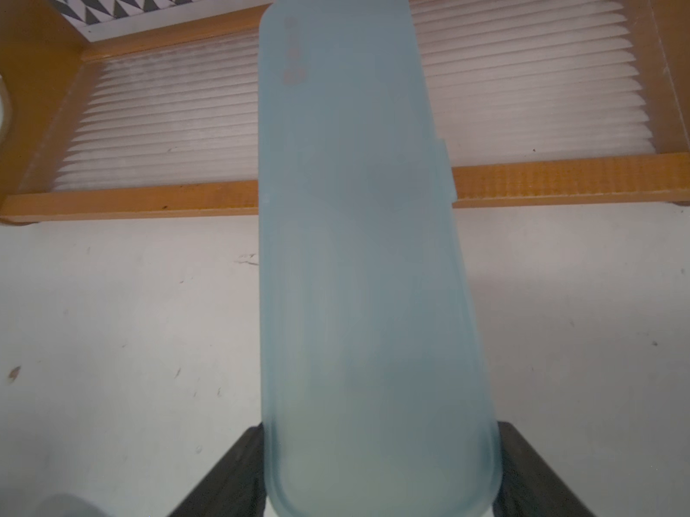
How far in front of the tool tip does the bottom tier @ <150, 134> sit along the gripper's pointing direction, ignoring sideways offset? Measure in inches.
8 inches.

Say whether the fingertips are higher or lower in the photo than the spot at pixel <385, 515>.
Higher.

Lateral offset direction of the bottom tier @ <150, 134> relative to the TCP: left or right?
Left.

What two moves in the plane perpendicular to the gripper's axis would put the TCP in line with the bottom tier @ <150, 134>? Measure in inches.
Left 7 inches; up 3 inches.

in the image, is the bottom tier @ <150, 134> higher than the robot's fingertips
Yes.

